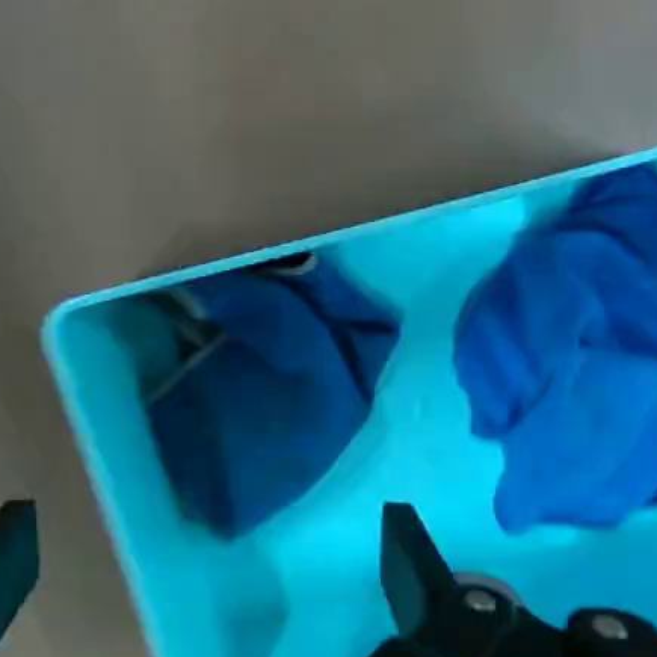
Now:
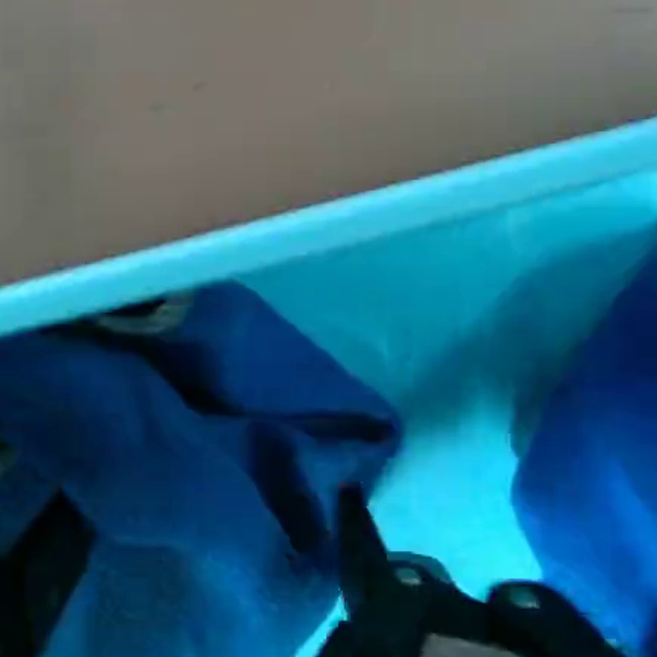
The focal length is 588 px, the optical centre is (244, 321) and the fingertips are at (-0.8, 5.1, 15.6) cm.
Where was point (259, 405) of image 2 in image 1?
[334, 317]
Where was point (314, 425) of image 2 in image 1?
[359, 328]
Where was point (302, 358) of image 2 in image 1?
[353, 296]
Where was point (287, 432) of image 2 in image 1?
[348, 329]
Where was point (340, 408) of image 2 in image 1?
[371, 318]
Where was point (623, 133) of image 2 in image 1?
[495, 194]
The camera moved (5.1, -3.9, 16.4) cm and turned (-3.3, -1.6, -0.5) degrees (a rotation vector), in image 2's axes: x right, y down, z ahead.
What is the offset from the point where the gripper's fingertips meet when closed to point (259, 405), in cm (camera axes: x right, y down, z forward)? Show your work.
Same point in image 1: (334, 317)
Lens distortion: small
Without the rotation = (334, 317) rotated by (3.3, 1.6, 0.5) degrees = (351, 284)
Parallax in y = 284 − 405 = -121 px
Pixels from centre = 284 − 321 = -37 px
Depth = (focal length × move down − pixels from centre × move ahead) / parallax = (588 × (-3.9) − (-37) × 16.4) / (-121) = (-2293.2 − (-606.8)) / (-121) = -1686.4 / (-121) = 13.9 cm
Right of the camera = (x − centre x) × depth / focal length = (259 − 244) × 13.9 / 588 = 0.4 cm
Down from the camera = (y − centre y) × depth / focal length = (405 − 321) × 13.9 / 588 = 2.0 cm
Offset = (right, down, depth) − fingertips = (0.4, 2.0, 13.9) − (-0.8, 5.1, 15.6) = (1.2, -3.1, -1.7) cm
Is that point where the fingertips would close? no
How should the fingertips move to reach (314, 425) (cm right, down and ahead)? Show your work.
Same point in image 1: (359, 328)
Lens distortion: small
Without the rotation = (359, 328) rotated by (3.3, 1.6, 0.5) degrees = (376, 295)
Parallax in y = 295 − 425 = -130 px
Pixels from centre = 295 − 321 = -26 px
Depth = (focal length × move down − pixels from centre × move ahead) / parallax = (588 × (-3.9) − (-26) × 16.4) / (-130) = (-2293.2 − (-426.4)) / (-130) = -1866.8 / (-130) = 14.4 cm
Right of the camera = (x − centre x) × depth / focal length = (314 − 244) × 14.4 / 588 = 1.7 cm
Down from the camera = (y − centre y) × depth / focal length = (425 − 321) × 14.4 / 588 = 2.5 cm
Offset = (right, down, depth) − fingertips = (1.7, 2.5, 14.4) − (-0.8, 5.1, 15.6) = (2.5, -2.6, -1.2) cm
Is that point where the fingertips would close? no
